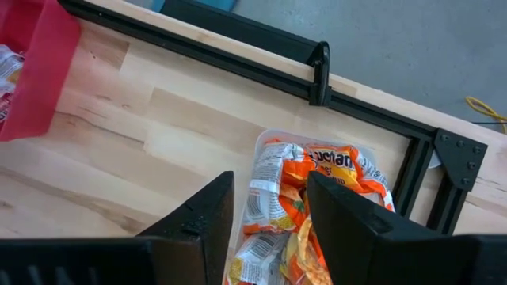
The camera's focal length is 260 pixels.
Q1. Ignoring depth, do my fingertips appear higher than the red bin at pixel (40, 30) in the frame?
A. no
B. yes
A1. A

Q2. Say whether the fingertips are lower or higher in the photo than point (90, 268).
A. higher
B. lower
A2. A

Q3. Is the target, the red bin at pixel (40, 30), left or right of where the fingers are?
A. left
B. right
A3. A

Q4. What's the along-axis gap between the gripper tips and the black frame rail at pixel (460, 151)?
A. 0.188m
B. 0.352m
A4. A

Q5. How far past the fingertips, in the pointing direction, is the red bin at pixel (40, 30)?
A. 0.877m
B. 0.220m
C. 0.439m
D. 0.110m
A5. B

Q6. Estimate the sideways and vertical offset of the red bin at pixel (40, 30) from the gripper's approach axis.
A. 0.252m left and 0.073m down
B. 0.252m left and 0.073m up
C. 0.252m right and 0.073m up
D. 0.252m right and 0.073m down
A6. B

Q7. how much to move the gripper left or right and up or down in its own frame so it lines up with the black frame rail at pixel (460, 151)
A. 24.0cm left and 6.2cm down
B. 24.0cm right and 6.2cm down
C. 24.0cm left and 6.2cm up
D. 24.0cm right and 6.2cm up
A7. B

